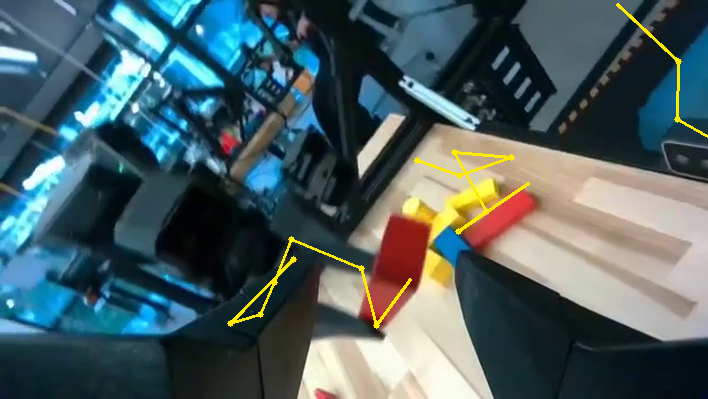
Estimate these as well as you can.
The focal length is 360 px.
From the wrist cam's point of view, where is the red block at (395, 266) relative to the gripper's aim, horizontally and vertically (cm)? right by 0.3 / down by 0.8
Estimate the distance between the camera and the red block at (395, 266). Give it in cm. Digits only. 12.4
